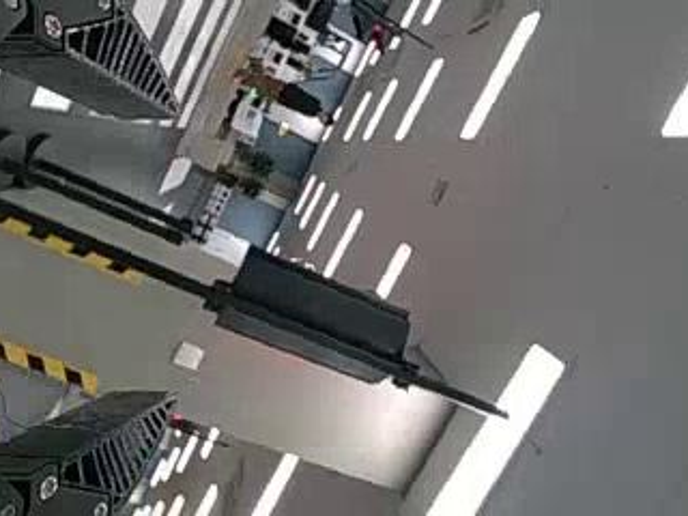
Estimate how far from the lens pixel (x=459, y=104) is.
Around 4.85 m.

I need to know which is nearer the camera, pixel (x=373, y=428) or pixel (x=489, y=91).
That's pixel (x=373, y=428).

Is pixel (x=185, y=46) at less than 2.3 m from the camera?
No.

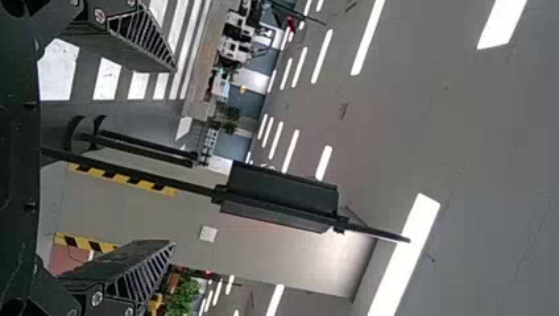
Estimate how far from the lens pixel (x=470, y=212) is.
Around 1.83 m.

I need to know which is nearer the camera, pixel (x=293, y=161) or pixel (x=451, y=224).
That's pixel (x=451, y=224).

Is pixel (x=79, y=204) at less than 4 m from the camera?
Yes.

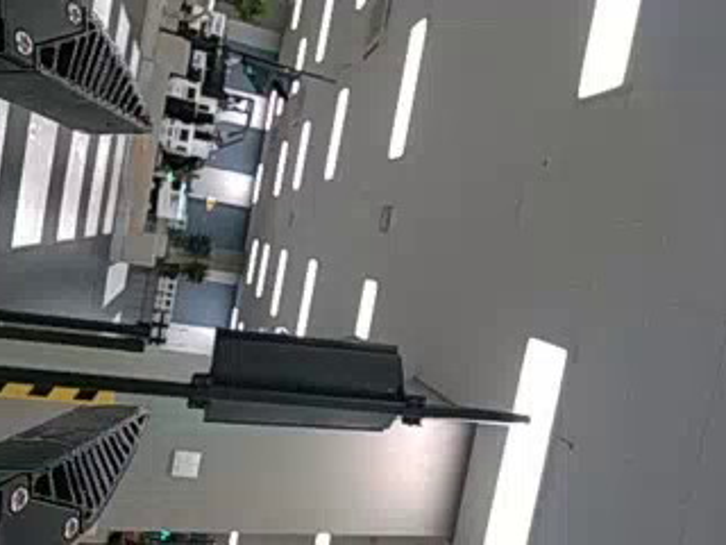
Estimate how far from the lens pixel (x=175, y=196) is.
Around 8.93 m.

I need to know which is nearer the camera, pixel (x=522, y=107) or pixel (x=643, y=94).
That's pixel (x=643, y=94).

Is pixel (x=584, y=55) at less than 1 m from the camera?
No.

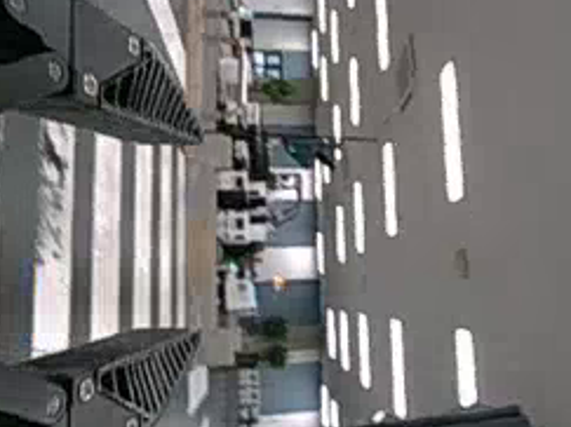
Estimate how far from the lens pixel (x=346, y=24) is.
Around 9.43 m.

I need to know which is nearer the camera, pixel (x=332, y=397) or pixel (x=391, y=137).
That's pixel (x=391, y=137).

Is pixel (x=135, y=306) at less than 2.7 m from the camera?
No.

